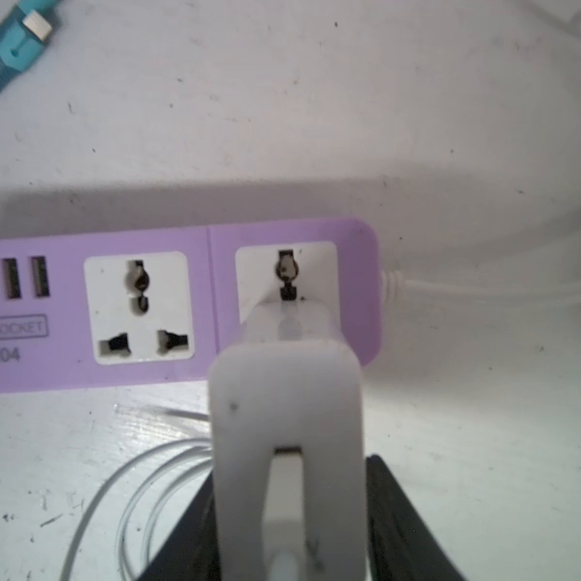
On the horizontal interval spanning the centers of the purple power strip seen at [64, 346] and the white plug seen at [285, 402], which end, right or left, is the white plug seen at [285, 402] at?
right
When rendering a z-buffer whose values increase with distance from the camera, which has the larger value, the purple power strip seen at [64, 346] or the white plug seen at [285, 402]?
the purple power strip
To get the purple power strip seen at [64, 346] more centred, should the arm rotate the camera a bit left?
yes
